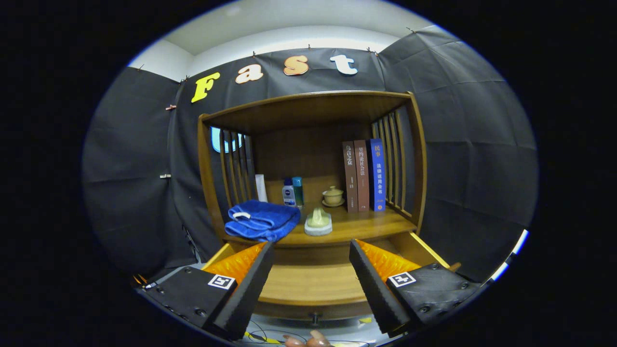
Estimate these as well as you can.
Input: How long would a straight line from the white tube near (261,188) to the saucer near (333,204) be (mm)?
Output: 298mm
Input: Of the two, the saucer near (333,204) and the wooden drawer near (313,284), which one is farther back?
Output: the saucer
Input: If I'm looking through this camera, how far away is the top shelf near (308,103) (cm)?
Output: 34cm
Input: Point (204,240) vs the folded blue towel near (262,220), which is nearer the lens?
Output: the folded blue towel near (262,220)
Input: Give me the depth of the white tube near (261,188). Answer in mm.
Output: 620mm
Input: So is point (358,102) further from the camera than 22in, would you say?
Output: no
